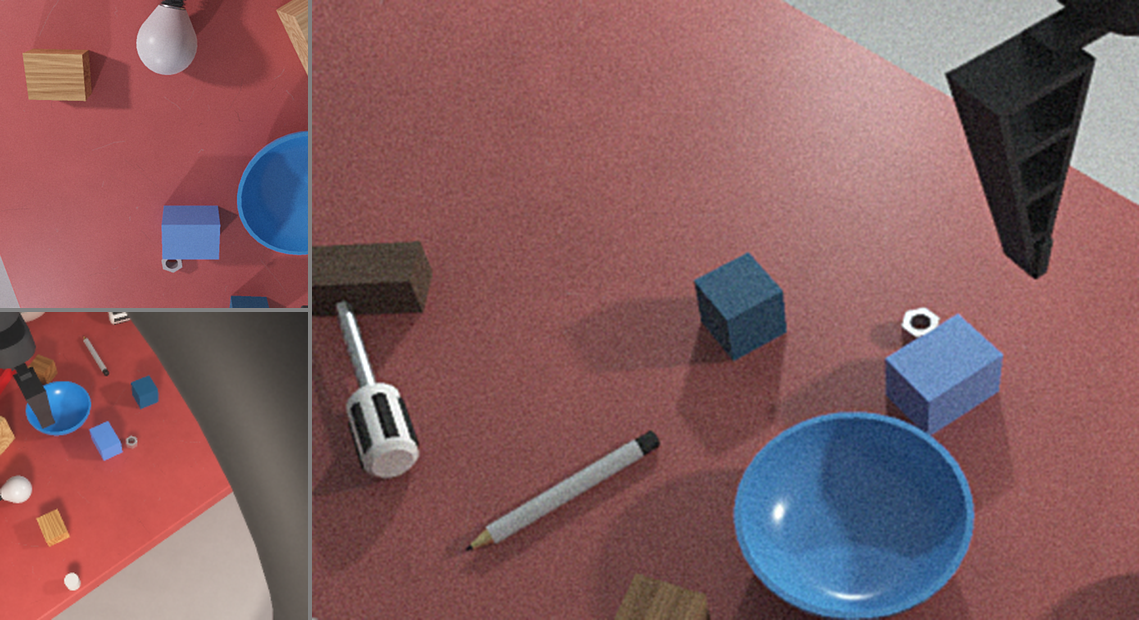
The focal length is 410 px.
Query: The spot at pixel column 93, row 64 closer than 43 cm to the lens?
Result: Yes.
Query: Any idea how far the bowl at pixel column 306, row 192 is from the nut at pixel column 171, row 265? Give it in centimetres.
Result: 12.6
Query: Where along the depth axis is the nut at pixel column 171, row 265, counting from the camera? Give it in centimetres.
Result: 34.7
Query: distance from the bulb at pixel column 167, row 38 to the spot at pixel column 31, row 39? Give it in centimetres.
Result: 10.1
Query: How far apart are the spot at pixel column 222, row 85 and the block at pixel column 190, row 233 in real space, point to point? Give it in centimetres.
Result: 10.9
